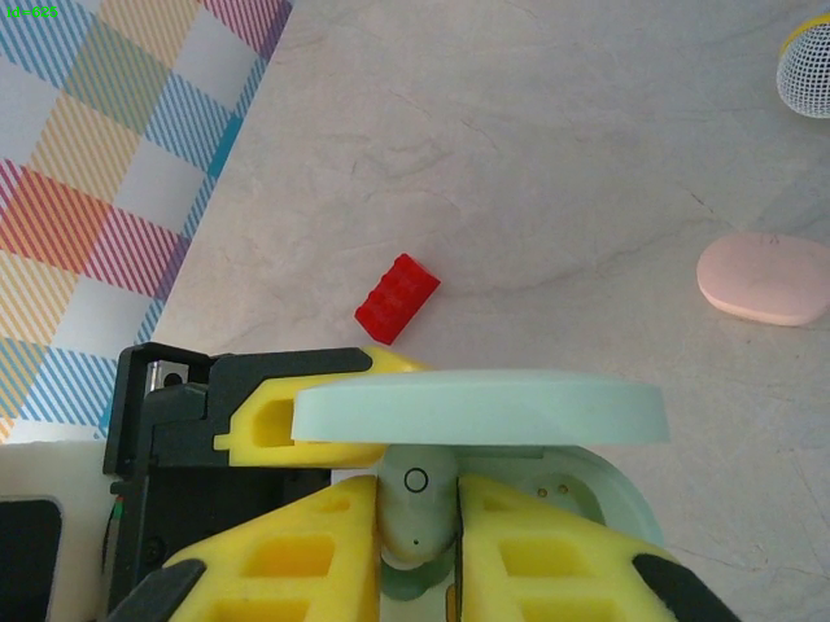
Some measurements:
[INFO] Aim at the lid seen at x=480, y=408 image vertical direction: up
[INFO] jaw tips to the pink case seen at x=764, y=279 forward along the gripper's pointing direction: 15.8 centimetres
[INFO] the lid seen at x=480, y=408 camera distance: 6.4 centimetres
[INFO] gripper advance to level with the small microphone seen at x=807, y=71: 21.0 centimetres
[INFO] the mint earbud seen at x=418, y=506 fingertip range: 1.0 centimetres
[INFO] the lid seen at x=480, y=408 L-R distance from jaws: 0.8 centimetres right
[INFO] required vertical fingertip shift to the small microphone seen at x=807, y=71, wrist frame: 6.9 centimetres up
